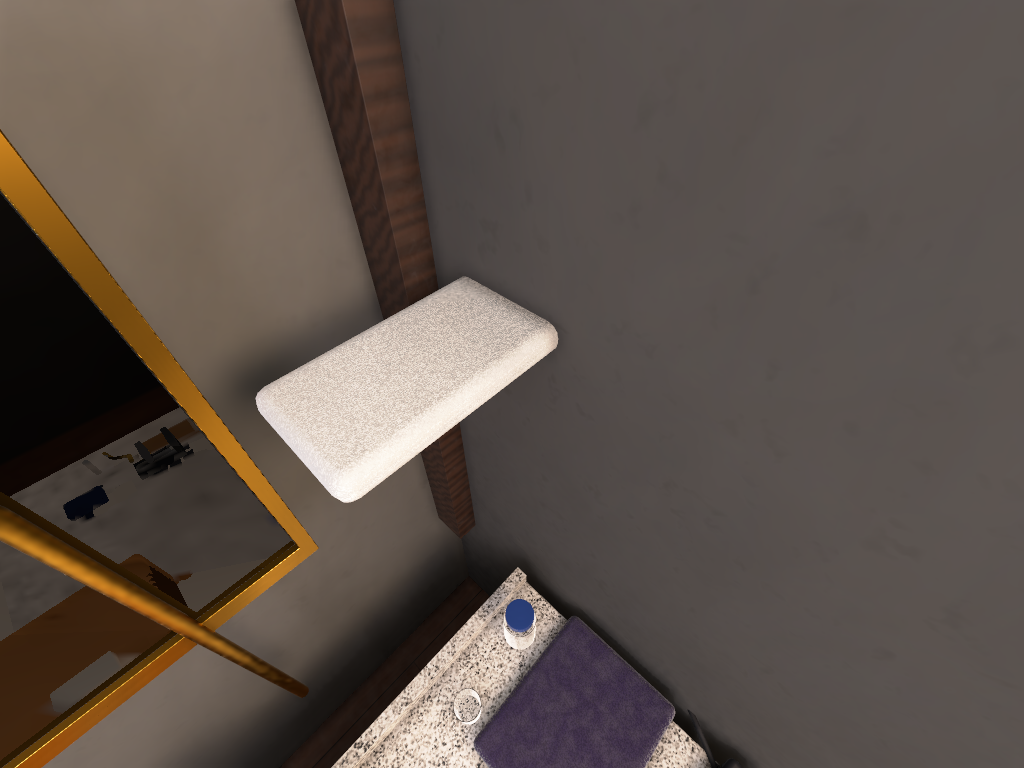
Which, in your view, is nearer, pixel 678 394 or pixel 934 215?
pixel 934 215

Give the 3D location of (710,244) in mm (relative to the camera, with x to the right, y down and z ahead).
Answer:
(218, -153, 491)

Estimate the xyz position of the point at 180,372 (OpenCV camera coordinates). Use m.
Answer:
(-0.448, -0.016, 0.605)

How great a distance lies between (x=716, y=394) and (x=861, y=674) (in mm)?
518

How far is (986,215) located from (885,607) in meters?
0.51

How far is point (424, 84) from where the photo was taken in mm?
663

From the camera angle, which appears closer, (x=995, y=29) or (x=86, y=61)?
(x=995, y=29)

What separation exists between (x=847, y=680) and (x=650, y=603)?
0.40 metres

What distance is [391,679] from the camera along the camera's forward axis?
6.663 ft

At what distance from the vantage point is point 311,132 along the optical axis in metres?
0.74

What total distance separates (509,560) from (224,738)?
3.467 feet

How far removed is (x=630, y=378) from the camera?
69.4 cm

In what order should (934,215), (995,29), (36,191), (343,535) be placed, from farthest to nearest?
(343,535) → (36,191) → (934,215) → (995,29)

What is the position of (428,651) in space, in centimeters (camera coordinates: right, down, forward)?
(-39.3, 125.9, 210.6)

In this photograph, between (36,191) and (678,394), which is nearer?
(36,191)

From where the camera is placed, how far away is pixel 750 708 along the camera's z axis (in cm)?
99.5

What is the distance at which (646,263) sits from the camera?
562 mm

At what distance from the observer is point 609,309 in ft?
2.12

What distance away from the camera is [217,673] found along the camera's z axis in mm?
1251

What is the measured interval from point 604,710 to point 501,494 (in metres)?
0.63

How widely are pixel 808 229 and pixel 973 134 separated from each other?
11.8 centimetres

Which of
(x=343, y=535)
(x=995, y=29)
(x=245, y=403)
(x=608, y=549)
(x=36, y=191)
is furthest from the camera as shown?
(x=343, y=535)

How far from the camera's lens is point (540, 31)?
1.627 ft
